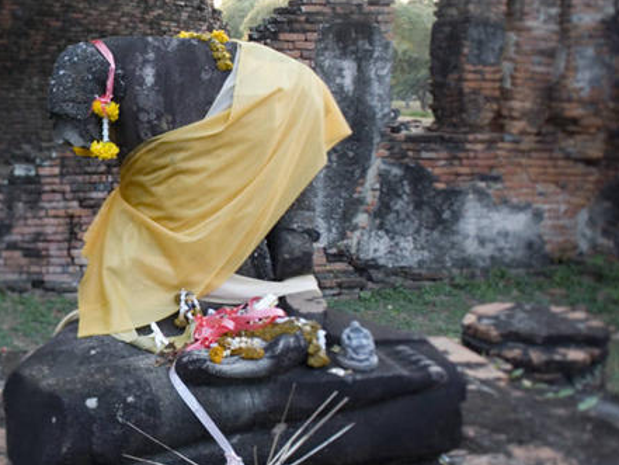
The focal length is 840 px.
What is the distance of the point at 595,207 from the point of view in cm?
289

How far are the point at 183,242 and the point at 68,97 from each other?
58cm

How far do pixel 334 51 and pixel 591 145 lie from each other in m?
0.90

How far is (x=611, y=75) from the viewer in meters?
2.86

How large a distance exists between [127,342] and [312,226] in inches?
29.0

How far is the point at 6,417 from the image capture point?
273 centimetres

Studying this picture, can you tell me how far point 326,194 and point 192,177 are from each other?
0.62 meters

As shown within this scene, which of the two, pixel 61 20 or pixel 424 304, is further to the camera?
pixel 61 20

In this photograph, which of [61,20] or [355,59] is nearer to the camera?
[355,59]

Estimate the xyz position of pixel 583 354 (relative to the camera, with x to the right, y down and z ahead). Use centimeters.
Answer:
(90, 40, 295)

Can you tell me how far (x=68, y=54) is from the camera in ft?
8.46

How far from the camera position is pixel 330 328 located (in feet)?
9.54

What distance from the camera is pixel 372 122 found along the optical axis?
306 cm

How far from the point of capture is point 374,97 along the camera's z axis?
3025 mm

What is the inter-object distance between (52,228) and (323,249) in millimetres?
2161

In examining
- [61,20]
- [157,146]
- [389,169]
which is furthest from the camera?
[61,20]

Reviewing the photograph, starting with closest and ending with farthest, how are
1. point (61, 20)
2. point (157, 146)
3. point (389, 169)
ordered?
point (157, 146)
point (389, 169)
point (61, 20)

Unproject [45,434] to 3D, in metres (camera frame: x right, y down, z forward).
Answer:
(-0.80, 0.61, 2.51)

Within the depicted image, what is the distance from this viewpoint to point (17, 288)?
4.82 m

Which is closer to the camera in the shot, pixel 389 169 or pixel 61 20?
pixel 389 169

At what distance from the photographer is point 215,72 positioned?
8.61 ft

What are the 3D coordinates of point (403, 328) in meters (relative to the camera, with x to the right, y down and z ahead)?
(0.34, 0.35, 3.16)

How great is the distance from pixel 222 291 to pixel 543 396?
1290 millimetres
